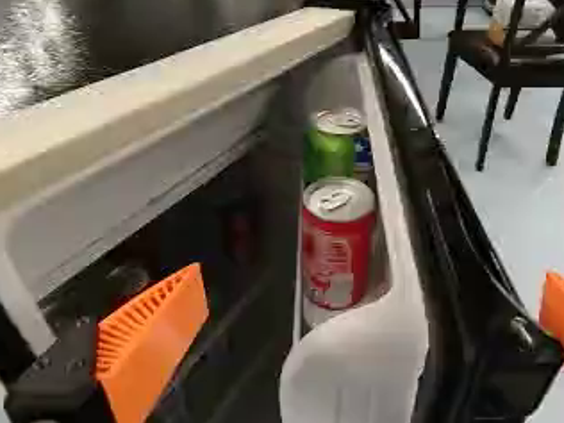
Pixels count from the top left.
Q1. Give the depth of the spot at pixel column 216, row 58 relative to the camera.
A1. 35.0 cm

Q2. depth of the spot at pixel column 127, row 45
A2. 37.5 cm

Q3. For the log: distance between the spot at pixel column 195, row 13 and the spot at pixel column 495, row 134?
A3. 174.5 cm

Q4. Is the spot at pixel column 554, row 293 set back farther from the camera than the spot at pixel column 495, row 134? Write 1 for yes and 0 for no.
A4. 0

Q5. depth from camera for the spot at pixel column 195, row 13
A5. 45.1 cm

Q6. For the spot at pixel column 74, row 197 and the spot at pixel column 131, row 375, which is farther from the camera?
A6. The spot at pixel column 74, row 197

